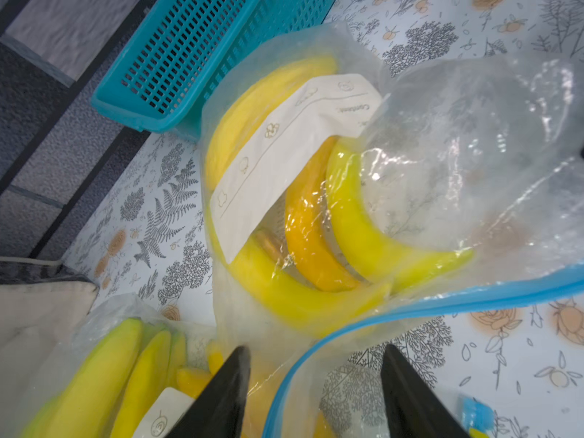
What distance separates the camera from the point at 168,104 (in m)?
0.426

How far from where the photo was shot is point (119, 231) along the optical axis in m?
0.418

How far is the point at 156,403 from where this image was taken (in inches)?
6.38

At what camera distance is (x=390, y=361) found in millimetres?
83

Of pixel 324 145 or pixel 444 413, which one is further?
pixel 324 145

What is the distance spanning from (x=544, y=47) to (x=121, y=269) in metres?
0.530

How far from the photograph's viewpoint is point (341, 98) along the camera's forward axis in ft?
0.493

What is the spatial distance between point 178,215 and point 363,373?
0.969 feet

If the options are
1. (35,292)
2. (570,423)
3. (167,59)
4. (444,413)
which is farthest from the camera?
(167,59)

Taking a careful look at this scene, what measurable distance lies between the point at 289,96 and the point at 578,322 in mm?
218

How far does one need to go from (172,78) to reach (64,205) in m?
0.300

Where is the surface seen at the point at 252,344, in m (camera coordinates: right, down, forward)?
(-0.025, 0.076, 0.163)

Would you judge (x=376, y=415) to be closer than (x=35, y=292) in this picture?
Yes

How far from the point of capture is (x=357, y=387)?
0.569 feet

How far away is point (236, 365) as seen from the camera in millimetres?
84

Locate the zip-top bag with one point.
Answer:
(489, 144)

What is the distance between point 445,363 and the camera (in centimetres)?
15.2

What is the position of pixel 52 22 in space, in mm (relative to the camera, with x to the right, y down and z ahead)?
(-352, -272, 392)
